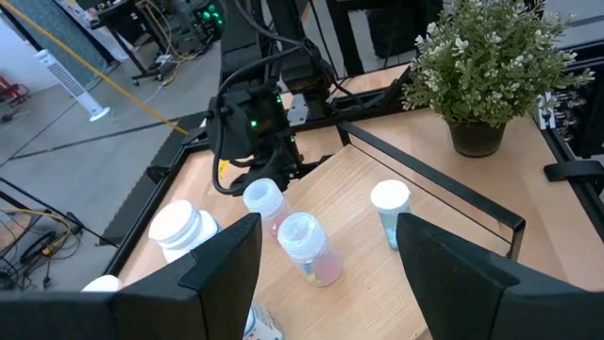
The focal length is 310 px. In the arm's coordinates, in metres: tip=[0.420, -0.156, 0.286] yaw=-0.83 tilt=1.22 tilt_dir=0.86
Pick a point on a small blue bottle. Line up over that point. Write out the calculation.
Small blue bottle: pixel (391, 193)
Spot straight below the gripper: below the picture
Error right in the picture: about 0.027 m
Error up in the picture: about 0.083 m
Picture right, in the arm's axes = (cos(yaw), sin(yaw)) = (cos(-0.83), sin(-0.83)) = (0.675, -0.738)
Picture up, in the arm's axes = (-sin(yaw), cos(yaw)) = (0.738, 0.675)
Move = error right * picture right + error up * picture up = 0.027 * (0.675, -0.738) + 0.083 * (0.738, 0.675) = (0.079, 0.036) m
Goal = tip + move = (0.420, -0.156) + (0.079, 0.036) = (0.499, -0.120) m
Length of the move = sqrt(0.079^2 + 0.036^2) = 0.087 m
Already lined up (within 0.02 m)? 0.087 >= 0.02, so no
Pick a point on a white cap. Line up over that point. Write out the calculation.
White cap: pixel (303, 237)
Spot straight below the gripper: below the picture
Error right in the picture: about -0.040 m
Error up in the picture: about 0.065 m
Picture right, in the arm's axes = (cos(yaw), sin(yaw)) = (cos(-0.83), sin(-0.83)) = (0.675, -0.738)
Picture up, in the arm's axes = (-sin(yaw), cos(yaw)) = (0.738, 0.675)
Move = error right * picture right + error up * picture up = -0.040 * (0.675, -0.738) + 0.065 * (0.738, 0.675) = (0.021, 0.073) m
Goal = tip + move = (0.420, -0.156) + (0.021, 0.073) = (0.441, -0.083) m
Length of the move = sqrt(0.021^2 + 0.073^2) = 0.076 m
Already lined up (within 0.02 m)? 0.076 >= 0.02, so no
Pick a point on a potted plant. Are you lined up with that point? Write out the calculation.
Potted plant: pixel (489, 62)
Spot straight below the gripper: below the picture
Error right in the picture: about 0.170 m
Error up in the picture: about 0.260 m
Picture right, in the arm's axes = (cos(yaw), sin(yaw)) = (cos(-0.83), sin(-0.83)) = (0.675, -0.738)
Picture up, in the arm's axes = (-sin(yaw), cos(yaw)) = (0.738, 0.675)
Move = error right * picture right + error up * picture up = 0.170 * (0.675, -0.738) + 0.260 * (0.738, 0.675) = (0.307, 0.050) m
Goal = tip + move = (0.420, -0.156) + (0.307, 0.050) = (0.727, -0.106) m
Length of the move = sqrt(0.307^2 + 0.050^2) = 0.311 m
Lined up (within 0.02 m)? 0.311 >= 0.02, so no
